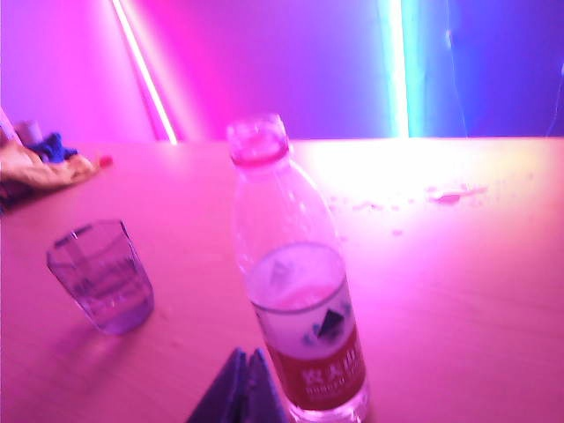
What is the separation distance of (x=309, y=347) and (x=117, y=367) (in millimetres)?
252

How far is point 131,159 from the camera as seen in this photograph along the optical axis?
0.99 meters

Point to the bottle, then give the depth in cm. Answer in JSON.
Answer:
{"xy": [300, 292], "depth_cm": 22.8}

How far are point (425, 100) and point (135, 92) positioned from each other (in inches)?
64.72

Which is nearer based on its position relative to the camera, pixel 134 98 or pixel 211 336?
pixel 211 336

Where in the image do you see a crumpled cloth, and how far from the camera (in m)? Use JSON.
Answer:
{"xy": [35, 162], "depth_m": 0.925}

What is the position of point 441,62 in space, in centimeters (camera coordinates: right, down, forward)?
(67.9, -65.3, 177.7)

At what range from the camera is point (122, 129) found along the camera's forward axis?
234.1 cm

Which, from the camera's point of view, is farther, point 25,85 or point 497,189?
point 25,85

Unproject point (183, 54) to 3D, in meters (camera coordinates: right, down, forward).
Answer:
(-0.560, -0.846, 2.181)

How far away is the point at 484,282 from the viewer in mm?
392

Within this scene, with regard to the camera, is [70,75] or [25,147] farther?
[70,75]

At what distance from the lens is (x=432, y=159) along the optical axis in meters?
0.64

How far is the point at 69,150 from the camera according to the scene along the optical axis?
3.509 feet

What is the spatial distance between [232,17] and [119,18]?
2.346 feet

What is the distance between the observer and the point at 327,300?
23.2 centimetres

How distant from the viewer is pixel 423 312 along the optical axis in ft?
1.24

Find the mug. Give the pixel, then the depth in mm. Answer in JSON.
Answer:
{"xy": [101, 276], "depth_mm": 398}

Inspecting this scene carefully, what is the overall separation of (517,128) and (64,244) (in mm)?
1884

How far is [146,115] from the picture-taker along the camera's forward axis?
250.1cm
